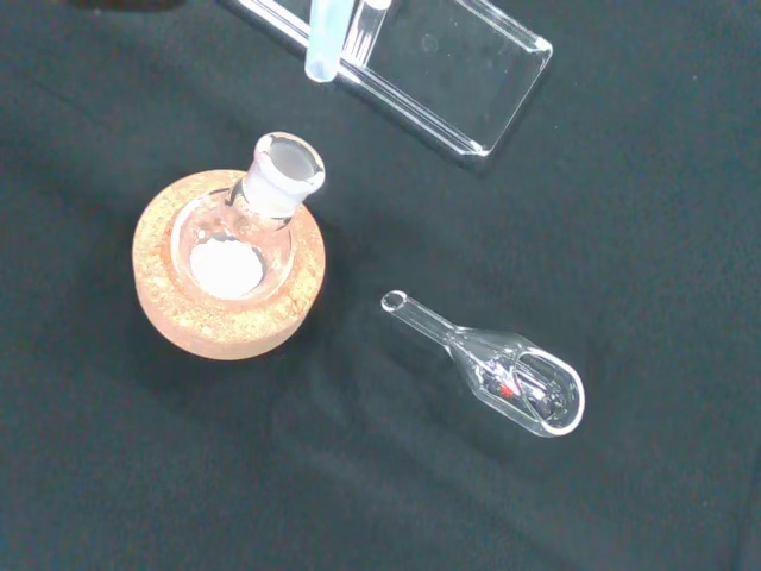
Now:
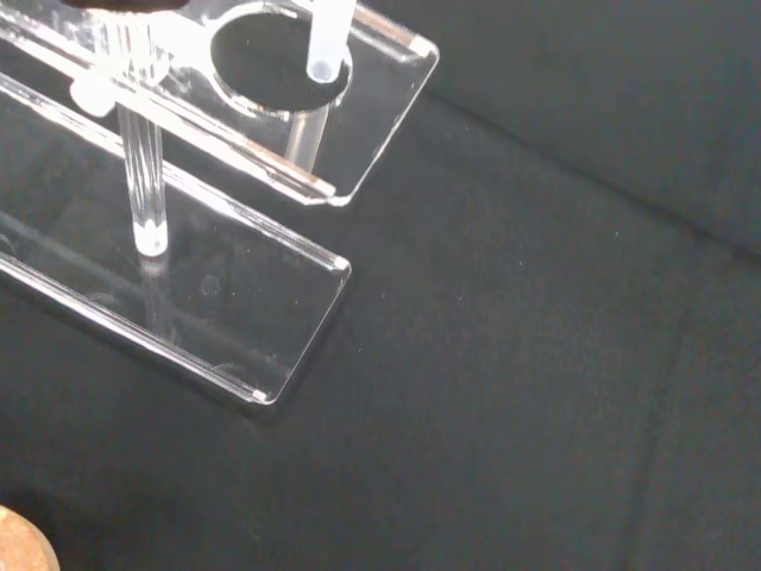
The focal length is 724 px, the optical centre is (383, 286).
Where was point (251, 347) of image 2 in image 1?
[464, 106]
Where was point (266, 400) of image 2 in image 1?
[482, 150]
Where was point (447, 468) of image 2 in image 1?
[640, 235]
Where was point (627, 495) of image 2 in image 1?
out of view
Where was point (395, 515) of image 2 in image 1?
[595, 267]
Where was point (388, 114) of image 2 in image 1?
out of view
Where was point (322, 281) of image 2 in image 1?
[525, 59]
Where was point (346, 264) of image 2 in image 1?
[548, 46]
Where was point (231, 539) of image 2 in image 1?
[456, 262]
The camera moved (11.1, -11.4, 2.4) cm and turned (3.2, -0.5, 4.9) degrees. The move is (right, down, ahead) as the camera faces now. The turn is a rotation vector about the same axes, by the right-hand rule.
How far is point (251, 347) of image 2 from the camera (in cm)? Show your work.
Same point in image 1: (464, 106)
Lens distortion: small
Without the rotation = (464, 106) rotated by (-3.2, 0.5, -4.9) degrees = (456, 142)
Shift in x = 456 - 251 = 205 px
Pixels from centre = 456 - 383 = 73 px
Depth = (focal length * move right - pixels from centre * move ahead) / shift = (724 * 11.1 - 73 * 2.4) / 205 = (8036.4 - 175.2) / 205 = 7861.2 / 205 = 38.3 cm
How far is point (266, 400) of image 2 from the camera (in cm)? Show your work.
Same point in image 1: (482, 150)
Lens distortion: small
Without the rotation = (482, 150) rotated by (-3.2, 0.5, -4.9) degrees = (477, 183)
Shift in y = 183 - 400 = -217 px
Pixels from centre = 183 - 286 = -103 px
Depth = (focal length * move down - pixels from centre * move ahead) / shift = (724 * (-11.4) - (-103) * 2.4) / (-217) = (-8253.6 - (-247.2)) / (-217) = -8006.4 / (-217) = 36.9 cm
